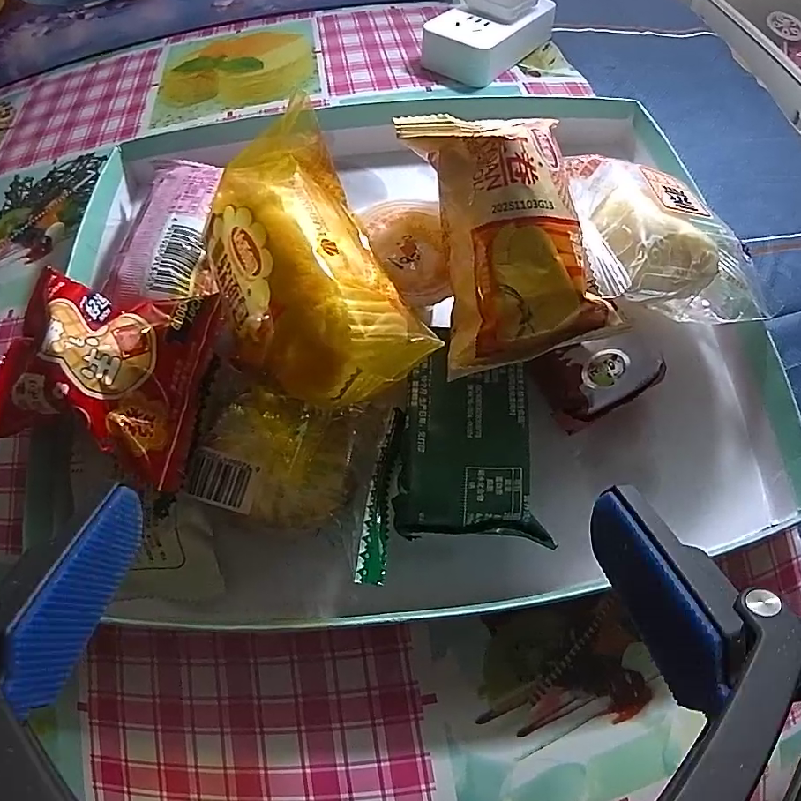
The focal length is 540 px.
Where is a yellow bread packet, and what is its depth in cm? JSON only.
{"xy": [319, 319], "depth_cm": 14.7}
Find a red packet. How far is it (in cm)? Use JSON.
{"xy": [129, 367], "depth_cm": 16.2}
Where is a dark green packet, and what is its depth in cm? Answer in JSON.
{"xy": [462, 478], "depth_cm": 16.6}
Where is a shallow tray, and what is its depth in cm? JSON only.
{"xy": [716, 451], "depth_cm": 18.6}
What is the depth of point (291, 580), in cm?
17.5
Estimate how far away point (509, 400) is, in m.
0.18
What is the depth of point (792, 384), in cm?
19.8
